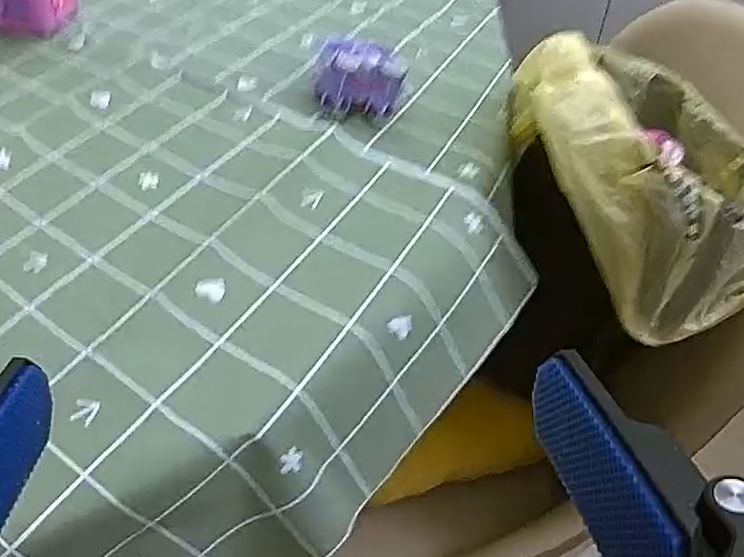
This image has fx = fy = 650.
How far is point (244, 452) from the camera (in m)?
0.287
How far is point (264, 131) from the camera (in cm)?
47.1
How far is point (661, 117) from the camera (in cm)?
53.7
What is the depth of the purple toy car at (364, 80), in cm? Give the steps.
Real size ≈ 6.9 cm
Edge pixels: (314, 72), (404, 87)
Size in the image = √((404 - 314)² + (87 - 72)²) = 91 px
Distance from the camera = focal length · real size / size in the image = 650 · 6.9 / 91 = 49.3 cm
